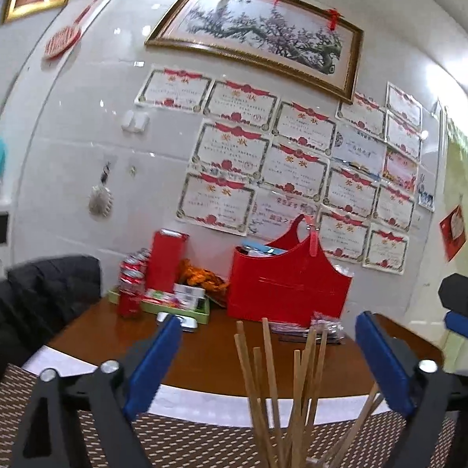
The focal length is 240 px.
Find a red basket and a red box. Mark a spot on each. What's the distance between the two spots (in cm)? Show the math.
Red basket: pixel (284, 288), depth ~ 76.8 cm
Red box: pixel (169, 245), depth ~ 72.4 cm
Gap across the image ~ 38.5 cm
Depth gap = 76.8 - 72.4 = 4.4 cm
Straight-line distance = sqrt(gap across the image**2 + depth gap**2) = sqrt(38.5**2 + 4.4**2) = 38.8 cm
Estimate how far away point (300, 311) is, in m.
0.795
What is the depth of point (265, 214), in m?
0.927
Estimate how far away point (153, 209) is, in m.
0.824
